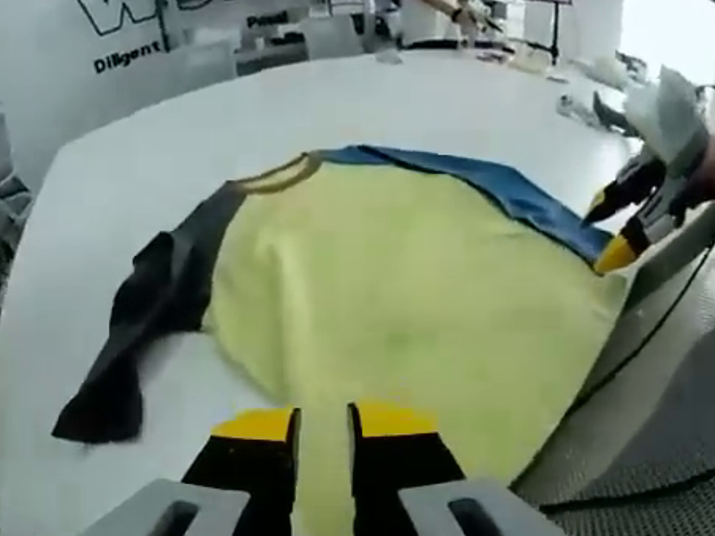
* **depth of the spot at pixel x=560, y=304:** 0.268 metres
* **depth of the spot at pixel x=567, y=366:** 0.222 metres
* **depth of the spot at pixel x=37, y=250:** 0.330 metres
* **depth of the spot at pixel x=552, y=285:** 0.285 metres
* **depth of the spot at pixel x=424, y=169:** 0.429 metres
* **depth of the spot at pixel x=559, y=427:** 0.188 metres
